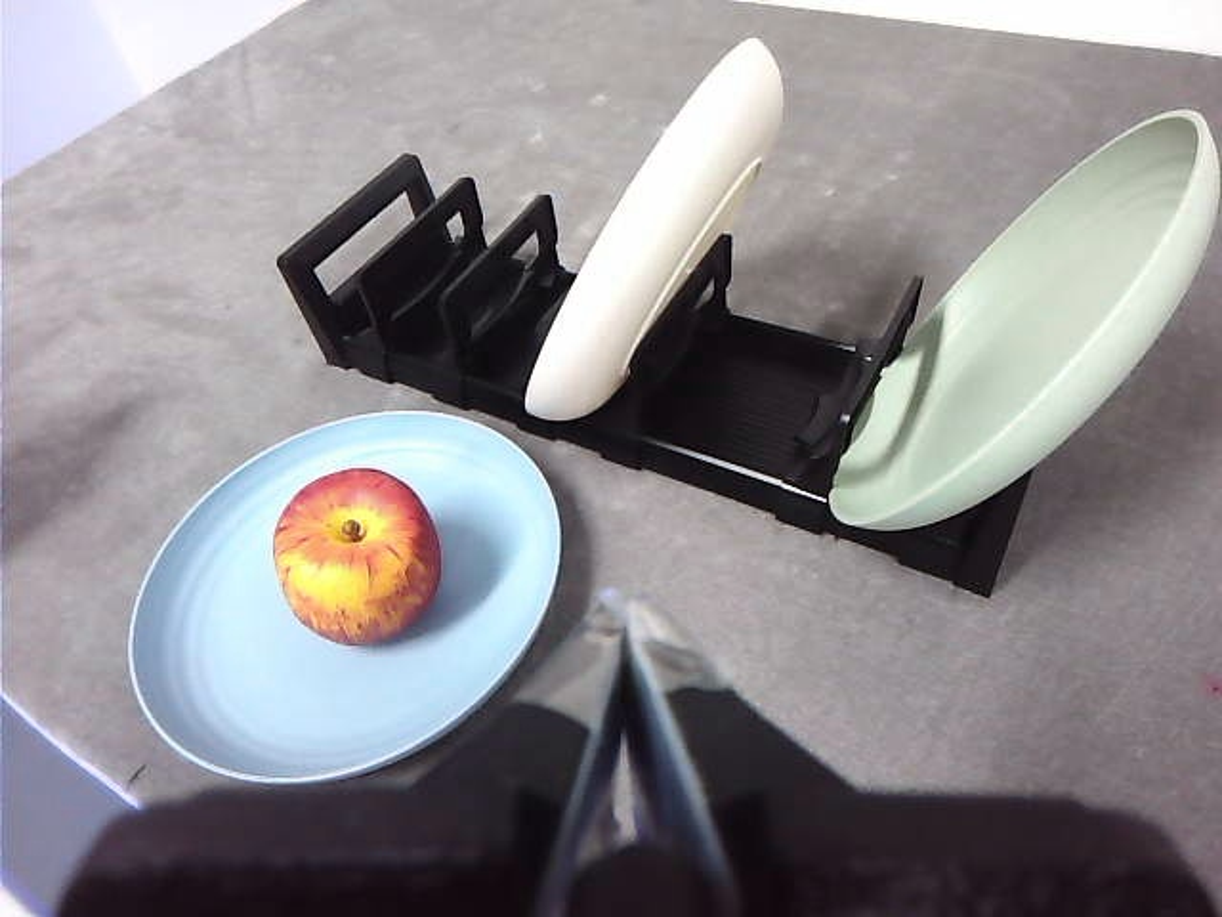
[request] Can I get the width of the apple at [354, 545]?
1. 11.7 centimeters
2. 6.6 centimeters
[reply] 2
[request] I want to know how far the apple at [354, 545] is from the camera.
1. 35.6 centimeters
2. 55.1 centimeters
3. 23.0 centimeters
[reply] 1
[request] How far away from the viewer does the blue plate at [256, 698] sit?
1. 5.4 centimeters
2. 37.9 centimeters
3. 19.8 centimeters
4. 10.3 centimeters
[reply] 2
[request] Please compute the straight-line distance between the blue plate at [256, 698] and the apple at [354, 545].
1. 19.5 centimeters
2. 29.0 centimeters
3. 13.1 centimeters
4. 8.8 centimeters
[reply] 4
